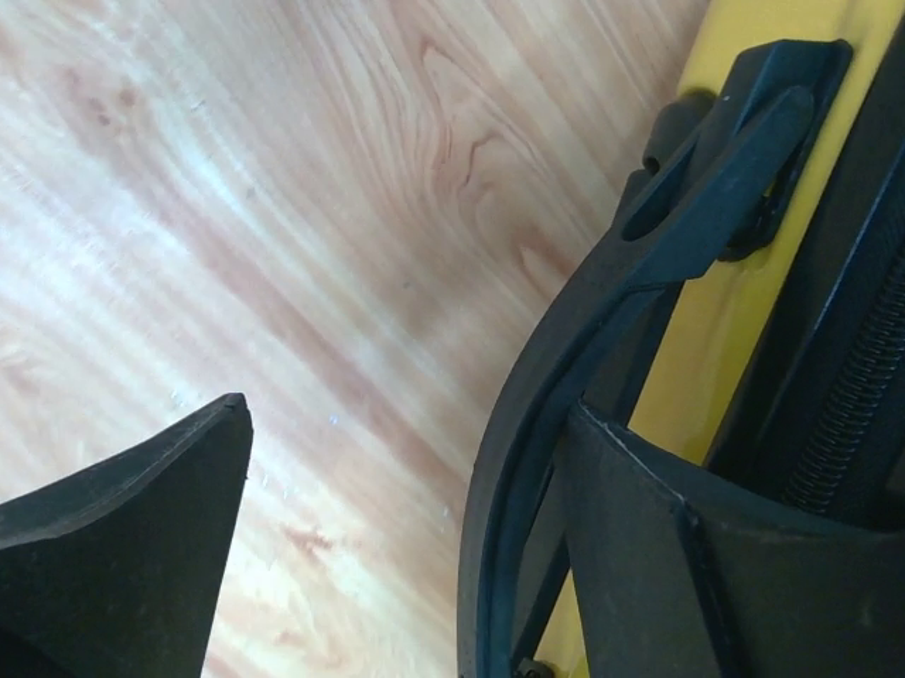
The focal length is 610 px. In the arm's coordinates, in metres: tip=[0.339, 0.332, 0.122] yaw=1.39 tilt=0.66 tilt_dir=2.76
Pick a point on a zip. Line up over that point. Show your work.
Zip: pixel (891, 311)
Spot straight below the gripper: (346, 323)
Error right in the picture ≈ 0.094 m
Error up in the picture ≈ 0.029 m
Picture right, in the arm's axes = (cos(yaw), sin(yaw)) = (cos(1.39), sin(1.39)) = (0.180, 0.984)
Picture up, in the arm's axes = (-sin(yaw), cos(yaw)) = (-0.984, 0.180)
Move = error right * picture right + error up * picture up = 0.094 * (0.180, 0.984) + 0.029 * (-0.984, 0.180) = (-0.012, 0.098) m
Goal = tip + move = (0.339, 0.332) + (-0.012, 0.098) = (0.327, 0.430) m
Distance to move = sqrt((-0.012)^2 + 0.098^2) = 0.099 m
Lined up to begin with (within 0.02 m)? 0.099 >= 0.02, so no
